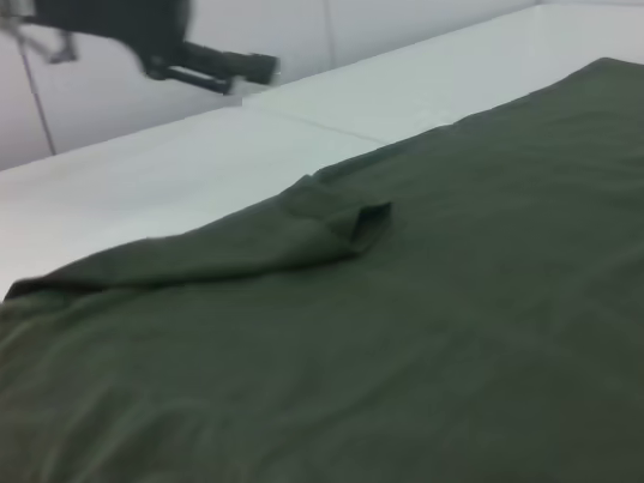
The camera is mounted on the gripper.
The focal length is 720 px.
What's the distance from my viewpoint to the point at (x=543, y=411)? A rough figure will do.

approximately 317 mm

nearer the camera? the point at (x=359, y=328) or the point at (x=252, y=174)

the point at (x=359, y=328)

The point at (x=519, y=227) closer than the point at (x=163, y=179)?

yes

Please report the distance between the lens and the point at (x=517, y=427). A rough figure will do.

approximately 311 mm

